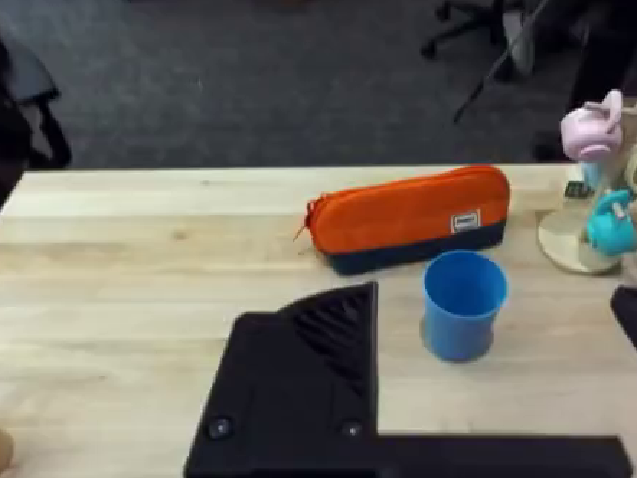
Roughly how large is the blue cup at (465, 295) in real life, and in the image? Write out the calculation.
Real size ≈ 10.6 cm
Endpoints: (465, 251), (465, 360)
Size in pixels = 360 − 251 = 109 px
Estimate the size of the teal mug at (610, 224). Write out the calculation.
Real size ≈ 6.6 cm
Endpoints: (605, 196), (616, 255)
Size in pixels = √((616 − 605)² + (255 − 196)²) = 60 px
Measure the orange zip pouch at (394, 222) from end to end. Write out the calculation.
Real size ≈ 22.6 cm
Endpoints: (313, 239), (510, 199)
Size in pixels = √((510 − 313)² + (239 − 199)²) = 201 px
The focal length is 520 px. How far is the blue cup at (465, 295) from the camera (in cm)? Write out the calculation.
Depth = focal length × real size / size in pixels = 520 × 10.6 / 109 = 50.6 cm
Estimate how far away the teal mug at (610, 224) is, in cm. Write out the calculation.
Depth = focal length × real size / size in pixels = 520 × 6.6 / 60 = 57.2 cm
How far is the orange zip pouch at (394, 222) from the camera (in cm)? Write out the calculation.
Depth = focal length × real size / size in pixels = 520 × 22.6 / 201 = 58.5 cm
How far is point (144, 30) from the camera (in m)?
2.63
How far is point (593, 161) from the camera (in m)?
0.53
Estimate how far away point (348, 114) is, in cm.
212.6
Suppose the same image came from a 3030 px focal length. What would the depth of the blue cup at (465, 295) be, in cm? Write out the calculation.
Depth = focal length × real size / size in pixels = 3030 × 10.6 / 109 = 294.7 cm
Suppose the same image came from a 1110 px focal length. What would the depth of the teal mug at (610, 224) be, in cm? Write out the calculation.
Depth = focal length × real size / size in pixels = 1110 × 6.6 / 60 = 122.1 cm
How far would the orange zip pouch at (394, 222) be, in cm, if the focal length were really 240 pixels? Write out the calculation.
Depth = focal length × real size / size in pixels = 240 × 22.6 / 201 = 27.0 cm
